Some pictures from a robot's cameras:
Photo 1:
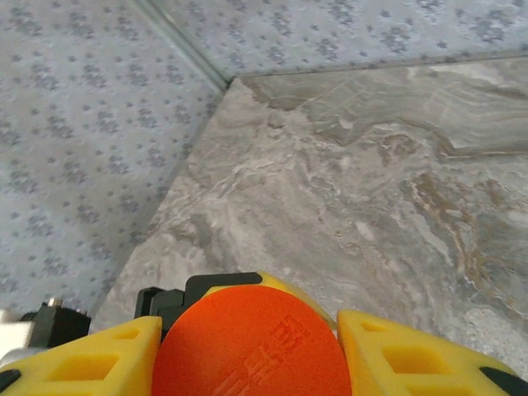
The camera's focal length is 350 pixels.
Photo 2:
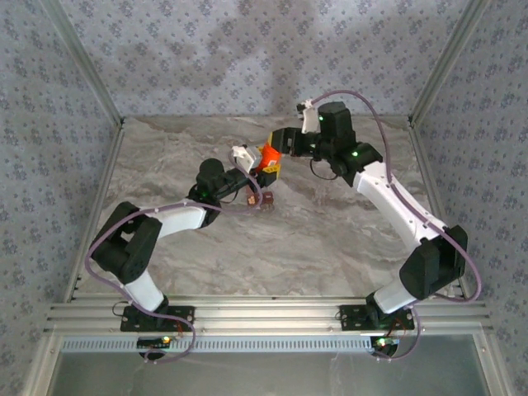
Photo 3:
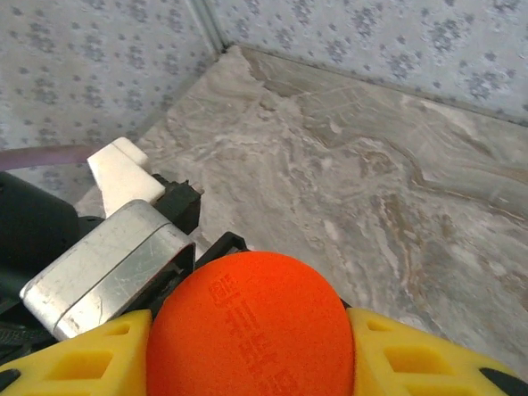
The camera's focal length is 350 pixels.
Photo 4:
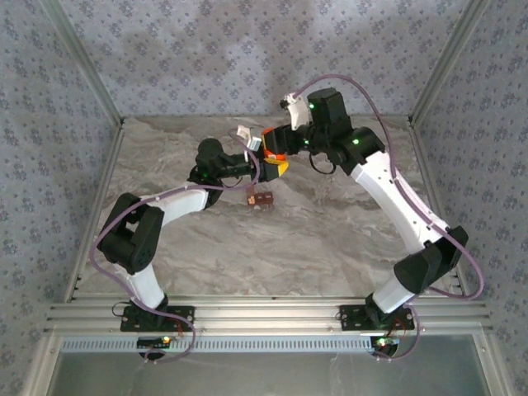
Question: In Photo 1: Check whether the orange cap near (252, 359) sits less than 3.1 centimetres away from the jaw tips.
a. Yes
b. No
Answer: a

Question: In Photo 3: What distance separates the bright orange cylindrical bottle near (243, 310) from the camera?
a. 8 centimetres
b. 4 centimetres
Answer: a

